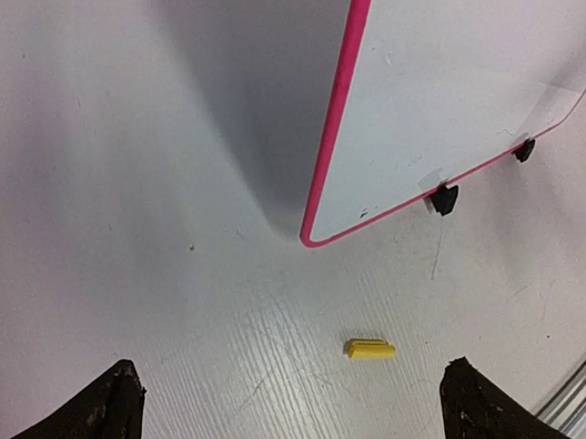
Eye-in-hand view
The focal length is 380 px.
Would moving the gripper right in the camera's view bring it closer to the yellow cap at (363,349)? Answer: Yes
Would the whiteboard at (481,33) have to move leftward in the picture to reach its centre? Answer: Yes
